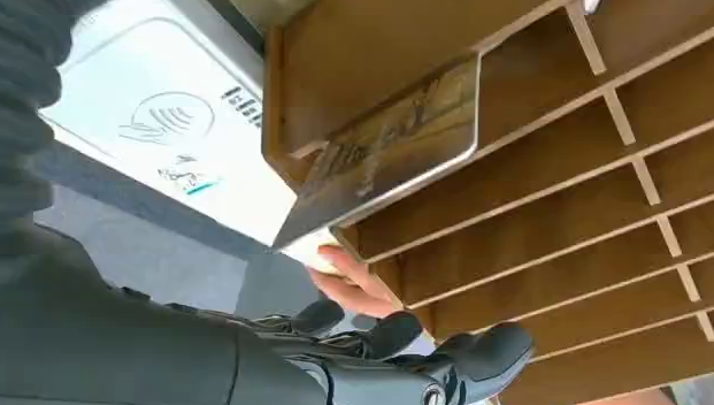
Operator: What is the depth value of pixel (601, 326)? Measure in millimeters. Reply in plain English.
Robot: Along the camera's viewing axis, pixel (601, 326) is 198mm out.
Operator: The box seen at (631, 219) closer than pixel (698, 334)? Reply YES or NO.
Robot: YES
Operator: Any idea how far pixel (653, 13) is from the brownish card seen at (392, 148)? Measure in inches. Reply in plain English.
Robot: The distance of pixel (653, 13) from the brownish card seen at (392, 148) is about 3.4in.
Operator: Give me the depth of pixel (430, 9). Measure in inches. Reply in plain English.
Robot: In this image, the depth of pixel (430, 9) is roughly 6.1in.
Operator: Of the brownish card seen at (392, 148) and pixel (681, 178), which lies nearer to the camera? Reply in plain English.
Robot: Depth-wise, of the brownish card seen at (392, 148) and pixel (681, 178), the nearer is the brownish card seen at (392, 148).
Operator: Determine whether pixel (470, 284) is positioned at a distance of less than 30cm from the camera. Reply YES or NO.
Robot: YES
